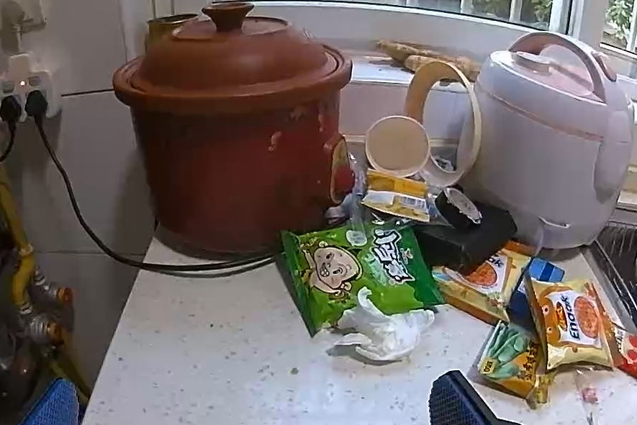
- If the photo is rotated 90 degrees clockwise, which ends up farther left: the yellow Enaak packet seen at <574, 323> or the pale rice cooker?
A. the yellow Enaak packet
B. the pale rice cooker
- A
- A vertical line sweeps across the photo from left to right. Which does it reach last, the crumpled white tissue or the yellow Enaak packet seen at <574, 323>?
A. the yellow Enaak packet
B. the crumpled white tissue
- A
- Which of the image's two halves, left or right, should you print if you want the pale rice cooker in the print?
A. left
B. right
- B
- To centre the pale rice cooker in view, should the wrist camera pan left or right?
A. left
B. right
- B
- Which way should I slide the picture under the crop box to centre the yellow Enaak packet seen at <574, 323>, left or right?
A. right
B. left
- B
